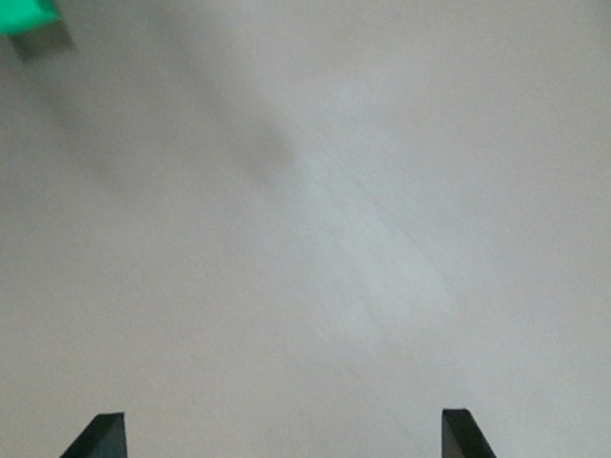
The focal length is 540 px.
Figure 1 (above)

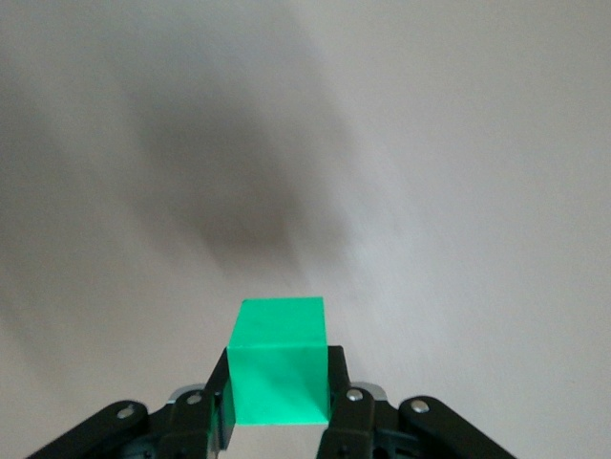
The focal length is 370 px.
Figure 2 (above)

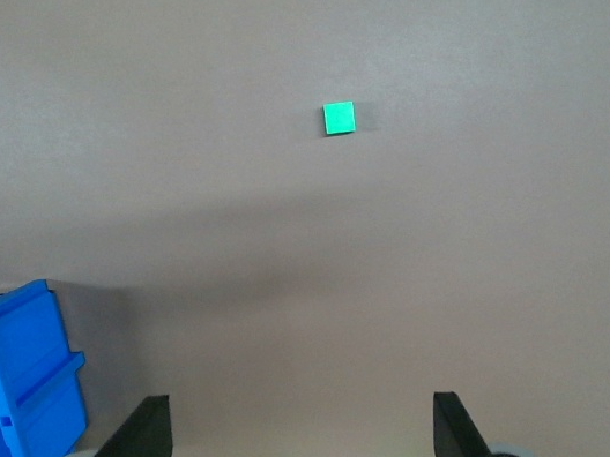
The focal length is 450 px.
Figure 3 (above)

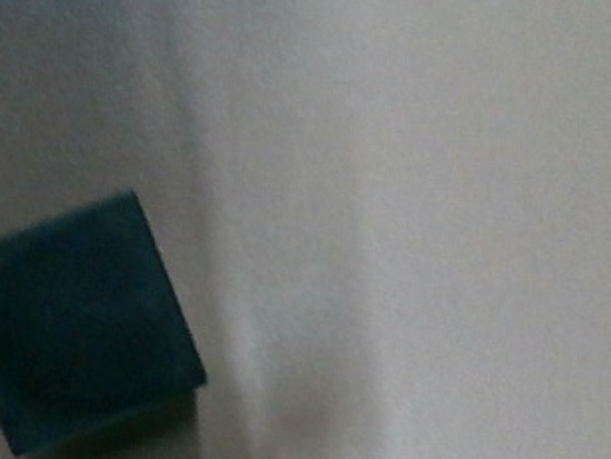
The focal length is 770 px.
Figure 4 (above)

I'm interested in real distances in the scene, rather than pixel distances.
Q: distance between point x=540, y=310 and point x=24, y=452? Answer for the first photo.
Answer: A straight line from point x=540, y=310 to point x=24, y=452 would be 416 mm long.
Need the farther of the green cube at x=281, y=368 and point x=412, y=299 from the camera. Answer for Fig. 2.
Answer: Depth comparison of the green cube at x=281, y=368 and point x=412, y=299: the farther is point x=412, y=299.
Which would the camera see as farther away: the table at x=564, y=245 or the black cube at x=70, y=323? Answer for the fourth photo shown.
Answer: Of the pair the table at x=564, y=245 and the black cube at x=70, y=323, the one farther out is the table.
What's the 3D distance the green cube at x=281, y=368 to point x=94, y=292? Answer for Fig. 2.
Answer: Measured point to point, the green cube at x=281, y=368 and point x=94, y=292 are 180 mm apart.
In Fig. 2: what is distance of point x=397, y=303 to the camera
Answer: Looking through the camera, point x=397, y=303 is about 246 mm away.
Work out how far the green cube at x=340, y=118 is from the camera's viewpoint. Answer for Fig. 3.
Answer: The distance from the camera to the green cube at x=340, y=118 is 535 mm.
